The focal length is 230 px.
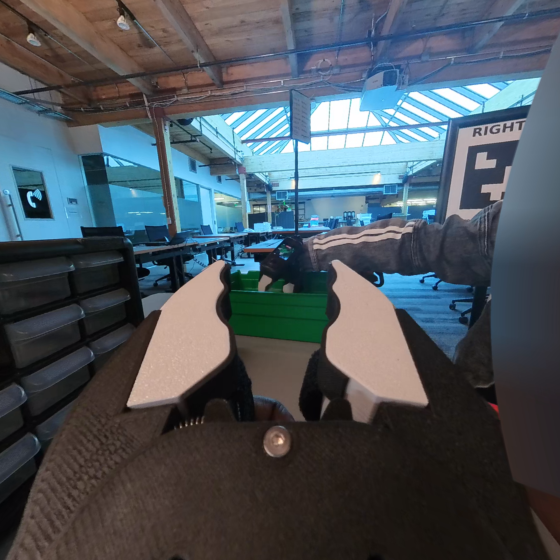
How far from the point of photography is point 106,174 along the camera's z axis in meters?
4.713

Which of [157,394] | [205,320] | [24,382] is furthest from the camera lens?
[24,382]

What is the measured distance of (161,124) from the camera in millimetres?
4212

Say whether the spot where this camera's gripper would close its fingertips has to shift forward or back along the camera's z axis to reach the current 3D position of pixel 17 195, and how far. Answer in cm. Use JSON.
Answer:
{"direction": "forward", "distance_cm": 357.8}

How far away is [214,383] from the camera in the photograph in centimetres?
6.7

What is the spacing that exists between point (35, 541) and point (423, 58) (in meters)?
4.965

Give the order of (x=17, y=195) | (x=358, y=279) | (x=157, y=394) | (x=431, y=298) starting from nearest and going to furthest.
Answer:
(x=157, y=394) → (x=358, y=279) → (x=431, y=298) → (x=17, y=195)

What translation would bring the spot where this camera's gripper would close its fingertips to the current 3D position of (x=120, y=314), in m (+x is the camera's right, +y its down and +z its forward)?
(-0.196, 0.052, 0.146)

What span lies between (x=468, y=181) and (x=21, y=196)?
5.718 meters

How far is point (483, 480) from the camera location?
0.047 metres

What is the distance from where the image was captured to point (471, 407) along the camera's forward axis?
0.194ft

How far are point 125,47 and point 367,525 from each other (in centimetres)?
518.3

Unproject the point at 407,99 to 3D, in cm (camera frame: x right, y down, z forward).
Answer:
(258.8, -367.3, 477.5)

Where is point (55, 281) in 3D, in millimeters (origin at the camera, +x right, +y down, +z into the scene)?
(-207, 2, 217)

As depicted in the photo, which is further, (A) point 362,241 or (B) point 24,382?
(A) point 362,241

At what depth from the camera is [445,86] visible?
3.531m

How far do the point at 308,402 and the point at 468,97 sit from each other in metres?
6.473

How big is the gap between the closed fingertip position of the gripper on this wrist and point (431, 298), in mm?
3322

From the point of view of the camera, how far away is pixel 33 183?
393.5 cm

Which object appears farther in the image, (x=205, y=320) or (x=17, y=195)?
(x=17, y=195)

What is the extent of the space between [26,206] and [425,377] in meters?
5.762

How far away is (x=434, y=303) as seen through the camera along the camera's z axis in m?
2.715

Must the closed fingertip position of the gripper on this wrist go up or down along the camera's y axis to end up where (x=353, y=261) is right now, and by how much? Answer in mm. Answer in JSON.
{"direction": "up", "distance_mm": 31}

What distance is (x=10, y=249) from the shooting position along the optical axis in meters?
0.177

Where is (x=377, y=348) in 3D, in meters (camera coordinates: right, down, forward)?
(0.031, 0.022, 0.075)

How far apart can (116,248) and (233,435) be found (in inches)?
11.30

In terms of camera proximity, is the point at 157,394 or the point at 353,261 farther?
the point at 353,261
